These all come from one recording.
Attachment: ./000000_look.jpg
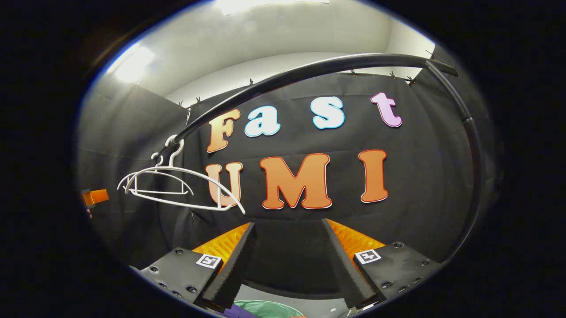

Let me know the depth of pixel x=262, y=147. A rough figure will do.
Around 87cm.
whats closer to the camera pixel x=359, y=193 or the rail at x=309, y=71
It looks like the rail at x=309, y=71 is nearer.
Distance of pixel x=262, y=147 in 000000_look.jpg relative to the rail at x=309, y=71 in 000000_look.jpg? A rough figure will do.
Roughly 76cm in a straight line.
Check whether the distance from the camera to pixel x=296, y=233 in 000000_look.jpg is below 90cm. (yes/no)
Yes.
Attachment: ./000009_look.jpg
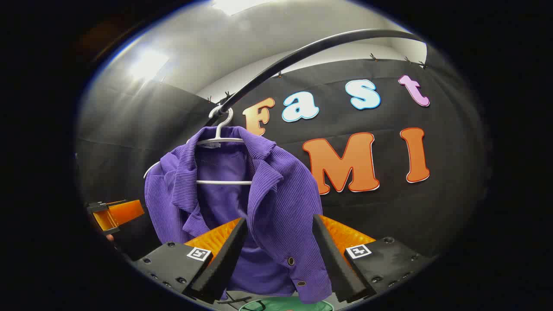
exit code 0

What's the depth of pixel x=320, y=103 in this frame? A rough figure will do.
Looks like 79cm.
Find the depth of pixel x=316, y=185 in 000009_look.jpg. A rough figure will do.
It's 26cm away.
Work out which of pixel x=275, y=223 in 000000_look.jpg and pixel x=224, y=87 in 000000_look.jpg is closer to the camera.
The closer one is pixel x=275, y=223 in 000000_look.jpg.
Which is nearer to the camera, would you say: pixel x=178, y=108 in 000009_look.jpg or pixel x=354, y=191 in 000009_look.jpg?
That's pixel x=354, y=191 in 000009_look.jpg.
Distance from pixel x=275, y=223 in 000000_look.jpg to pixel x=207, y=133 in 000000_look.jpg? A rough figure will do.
99cm
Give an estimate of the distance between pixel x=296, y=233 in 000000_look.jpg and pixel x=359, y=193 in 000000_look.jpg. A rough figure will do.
42cm
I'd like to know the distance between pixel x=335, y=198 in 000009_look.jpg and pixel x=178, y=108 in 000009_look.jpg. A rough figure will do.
Straight line: 153cm.
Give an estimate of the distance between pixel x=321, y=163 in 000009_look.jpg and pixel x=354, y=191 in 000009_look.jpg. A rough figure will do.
It comes to 25cm.
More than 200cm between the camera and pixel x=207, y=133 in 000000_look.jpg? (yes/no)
No.
